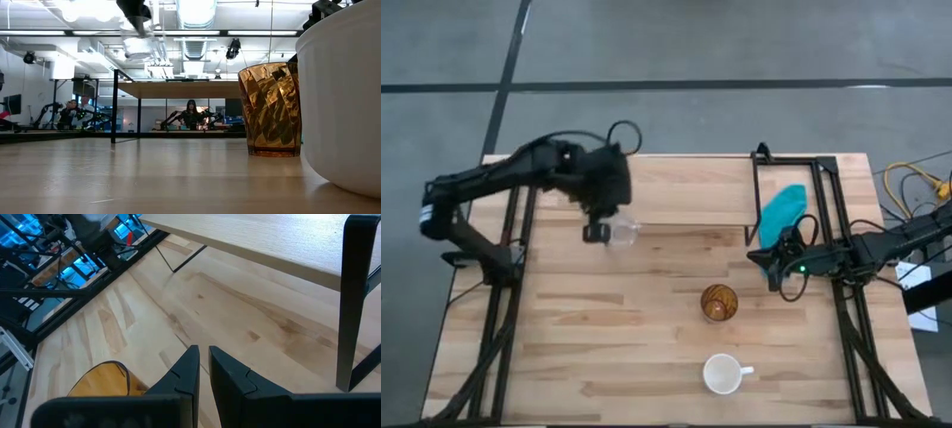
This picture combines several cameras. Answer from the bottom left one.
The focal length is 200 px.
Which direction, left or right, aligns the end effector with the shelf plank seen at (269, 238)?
Going by the photo, right.
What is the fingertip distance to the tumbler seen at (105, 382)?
roughly 14.9 centimeters
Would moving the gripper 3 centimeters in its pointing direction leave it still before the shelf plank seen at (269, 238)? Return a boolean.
True
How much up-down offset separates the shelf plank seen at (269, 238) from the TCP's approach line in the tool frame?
A correction of 6.3 centimeters up.
